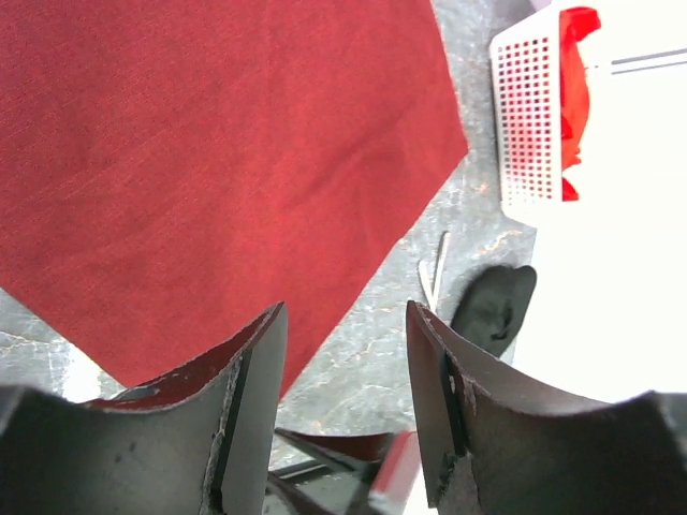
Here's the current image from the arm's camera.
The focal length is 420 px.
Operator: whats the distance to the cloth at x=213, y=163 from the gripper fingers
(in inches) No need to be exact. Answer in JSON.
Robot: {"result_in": 9}
